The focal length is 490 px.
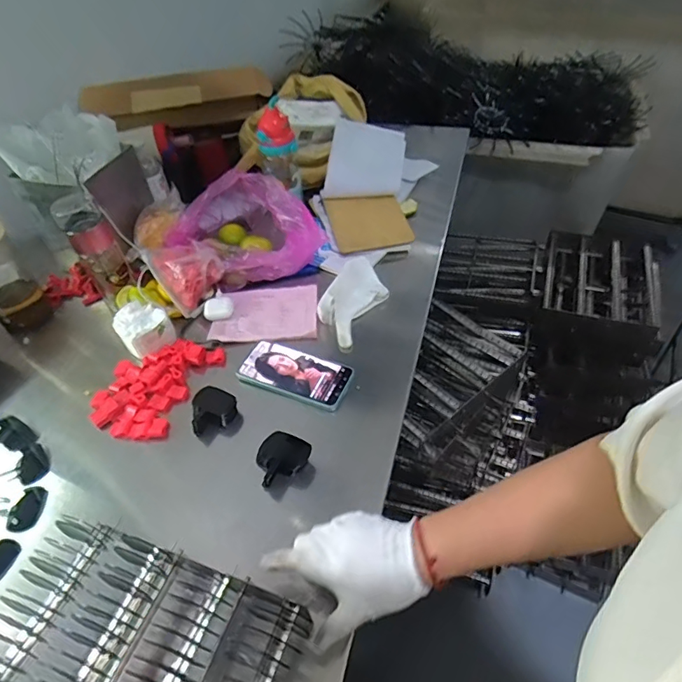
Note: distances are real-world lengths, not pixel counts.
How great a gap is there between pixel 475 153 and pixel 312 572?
117.6 centimetres

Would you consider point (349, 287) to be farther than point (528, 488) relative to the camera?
Yes

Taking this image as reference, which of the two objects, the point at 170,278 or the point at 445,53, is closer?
the point at 170,278

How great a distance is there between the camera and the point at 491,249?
1.342m

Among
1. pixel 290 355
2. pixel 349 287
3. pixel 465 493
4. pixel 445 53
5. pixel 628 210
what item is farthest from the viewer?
pixel 628 210

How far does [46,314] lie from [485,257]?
3.412ft

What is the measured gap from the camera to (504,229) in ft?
5.638

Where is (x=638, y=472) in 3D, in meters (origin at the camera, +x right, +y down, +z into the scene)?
(0.222, 0.098, 0.366)

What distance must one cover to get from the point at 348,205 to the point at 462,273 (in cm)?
48.5

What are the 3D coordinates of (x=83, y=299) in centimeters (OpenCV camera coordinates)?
(-47.1, -7.5, 89.7)

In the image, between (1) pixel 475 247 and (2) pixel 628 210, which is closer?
(1) pixel 475 247

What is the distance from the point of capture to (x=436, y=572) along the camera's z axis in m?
0.433

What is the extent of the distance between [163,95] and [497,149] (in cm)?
82.2

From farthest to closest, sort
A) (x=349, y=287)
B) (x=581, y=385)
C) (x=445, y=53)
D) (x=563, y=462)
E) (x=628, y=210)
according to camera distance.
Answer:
(x=628, y=210), (x=445, y=53), (x=581, y=385), (x=349, y=287), (x=563, y=462)

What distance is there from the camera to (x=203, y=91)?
994 mm

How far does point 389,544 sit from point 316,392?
27.0 centimetres

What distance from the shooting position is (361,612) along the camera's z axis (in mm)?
442

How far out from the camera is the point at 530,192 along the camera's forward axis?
1422 millimetres

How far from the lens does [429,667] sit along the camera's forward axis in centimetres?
116.1

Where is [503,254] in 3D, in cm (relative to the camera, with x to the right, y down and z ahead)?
(43.9, -23.3, 132.7)

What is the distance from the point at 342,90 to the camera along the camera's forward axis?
102.2cm

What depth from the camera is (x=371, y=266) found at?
850 mm

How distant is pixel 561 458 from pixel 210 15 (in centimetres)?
168.0
